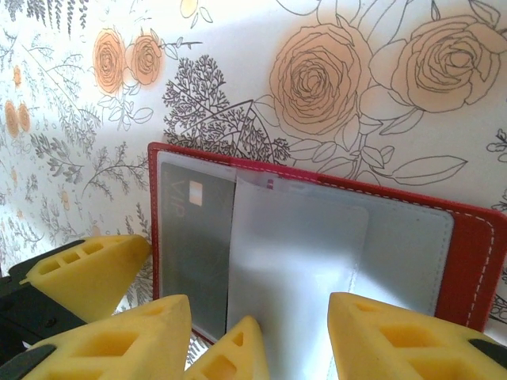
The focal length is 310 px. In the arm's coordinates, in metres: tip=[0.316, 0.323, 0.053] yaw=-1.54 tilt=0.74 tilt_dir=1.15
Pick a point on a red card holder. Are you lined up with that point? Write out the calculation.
Red card holder: pixel (478, 248)
Where the gripper would land if lowered vertically: (306, 276)
Gap right in the picture ≈ 0.051 m
Gap up in the picture ≈ 0.018 m
Picture right, in the arm's axes = (cos(yaw), sin(yaw)) = (cos(-1.54), sin(-1.54)) = (0.031, -1.000)
Picture up, in the arm's axes = (-sin(yaw), cos(yaw)) = (1.000, 0.031)
Move = gap right × picture right + gap up × picture up = 0.051 × (0.031, -1.000) + 0.018 × (1.000, 0.031) = (0.020, -0.050) m
Target = tip + move = (0.316, 0.323) + (0.020, -0.050) = (0.336, 0.273) m
Length of the move = √(0.020² + (-0.050)²) = 0.054 m
Lined up (within 0.02 m)? 0.054 ≥ 0.02, so no
